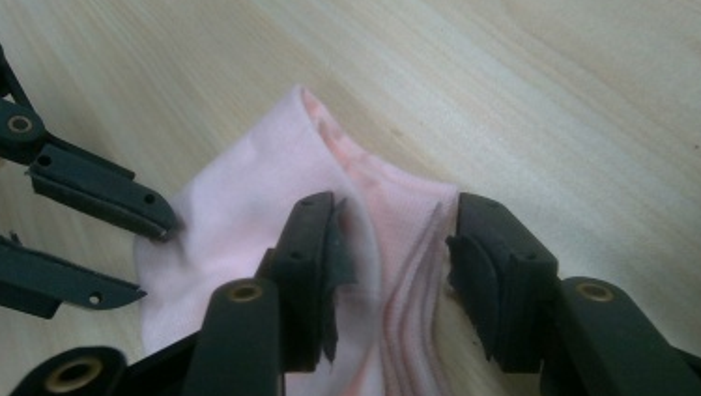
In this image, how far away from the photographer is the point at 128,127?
0.17m

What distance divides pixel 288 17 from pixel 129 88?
77 millimetres

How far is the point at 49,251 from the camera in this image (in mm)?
162

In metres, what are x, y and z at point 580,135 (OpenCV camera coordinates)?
(0.063, -0.017, 0.110)

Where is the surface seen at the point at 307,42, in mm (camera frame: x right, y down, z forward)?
(-16, -58, 150)

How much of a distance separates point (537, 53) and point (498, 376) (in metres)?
0.09

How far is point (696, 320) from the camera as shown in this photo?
0.09 metres

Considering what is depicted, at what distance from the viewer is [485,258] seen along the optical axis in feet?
0.25

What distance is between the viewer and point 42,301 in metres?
0.11

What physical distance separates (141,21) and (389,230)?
164mm

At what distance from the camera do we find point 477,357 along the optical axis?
0.10 metres

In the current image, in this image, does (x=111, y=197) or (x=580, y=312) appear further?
(x=111, y=197)

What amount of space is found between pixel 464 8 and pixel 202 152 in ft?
0.34

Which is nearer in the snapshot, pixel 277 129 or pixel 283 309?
pixel 283 309

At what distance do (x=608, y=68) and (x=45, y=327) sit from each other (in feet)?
0.69

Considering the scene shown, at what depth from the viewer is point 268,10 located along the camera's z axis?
6.35 inches

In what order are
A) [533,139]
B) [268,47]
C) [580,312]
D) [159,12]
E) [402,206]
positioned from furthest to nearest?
[159,12], [268,47], [533,139], [402,206], [580,312]

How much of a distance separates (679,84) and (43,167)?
171mm

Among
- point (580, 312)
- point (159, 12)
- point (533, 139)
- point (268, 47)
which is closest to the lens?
point (580, 312)

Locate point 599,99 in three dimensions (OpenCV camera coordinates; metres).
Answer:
(0.069, -0.027, 0.110)

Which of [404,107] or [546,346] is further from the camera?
[404,107]

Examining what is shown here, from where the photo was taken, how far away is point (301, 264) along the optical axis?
6.8cm

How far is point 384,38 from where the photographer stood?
0.458 feet
